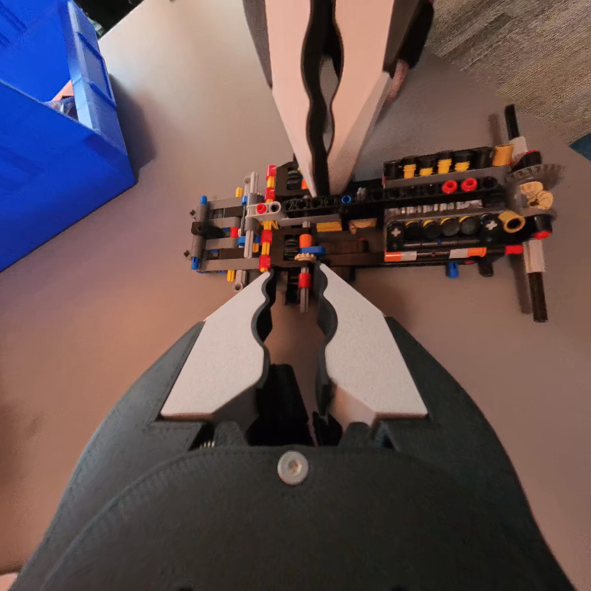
Between the blue bin @ (48, 160) and the long lego technic model @ (400, 220), the one that comes first in depth is the long lego technic model.
The orange bush @ (303, 183) sits 15.1cm from the camera.
The camera sees pixel (343, 49) at a depth of 11.0cm.
Looking at pixel (563, 202) and pixel (29, 477), the camera sits closer to pixel (563, 202).
The Euclidean distance from the red bush @ (303, 281) to the orange bush @ (303, 183) measures 6.1cm.
